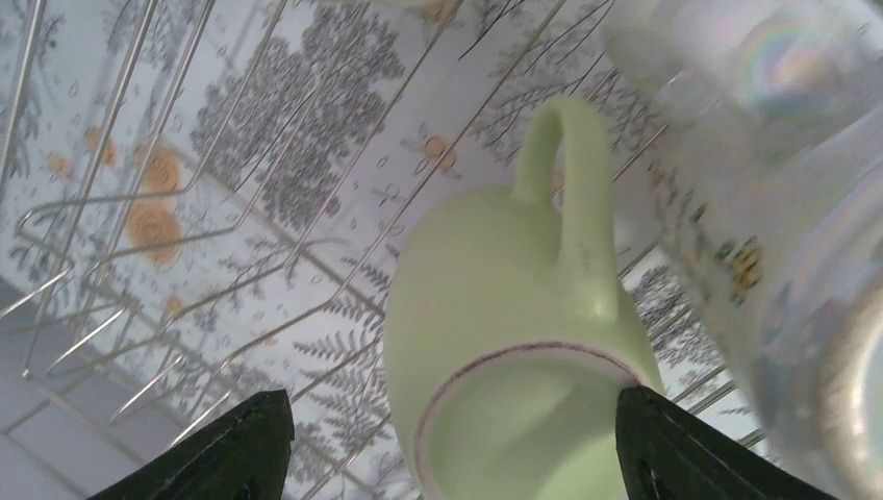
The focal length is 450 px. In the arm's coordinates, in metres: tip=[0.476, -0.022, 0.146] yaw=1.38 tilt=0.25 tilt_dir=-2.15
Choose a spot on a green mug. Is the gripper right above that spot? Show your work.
Green mug: at (516, 344)
Going straight down, the gripper lands at: (452, 411)
Error right in the picture ≈ 0.013 m
Error up in the picture ≈ 0.017 m
Picture right, in the arm's axes = (cos(yaw), sin(yaw)) = (cos(1.38), sin(1.38)) = (0.190, 0.982)
Picture up, in the arm's axes = (-sin(yaw), cos(yaw)) = (-0.982, 0.190)
Move = error right × picture right + error up × picture up = 0.013 × (0.190, 0.982) + 0.017 × (-0.982, 0.190) = (-0.014, 0.016) m
New position = tip + move = (0.476, -0.022) + (-0.014, 0.016) = (0.462, -0.006) m
Distance to move = √((-0.014)² + 0.016²) = 0.021 m
Lined up (within 0.02 m)? 0.021 ≥ 0.02, so no
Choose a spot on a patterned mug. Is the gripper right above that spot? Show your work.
Patterned mug: at (771, 234)
Going straight down, the gripper lands at: (452, 411)
Error right in the picture ≈ 0.055 m
Error up in the picture ≈ 0.039 m
Picture right, in the arm's axes = (cos(yaw), sin(yaw)) = (cos(1.38), sin(1.38)) = (0.190, 0.982)
Picture up, in the arm's axes = (-sin(yaw), cos(yaw)) = (-0.982, 0.190)
Move = error right × picture right + error up × picture up = 0.055 × (0.190, 0.982) + 0.039 × (-0.982, 0.190) = (-0.028, 0.061) m
New position = tip + move = (0.476, -0.022) + (-0.028, 0.061) = (0.448, 0.039) m
Distance to move = √((-0.028)² + 0.061²) = 0.067 m
Lined up (within 0.02 m)? 0.067 ≥ 0.02, so no
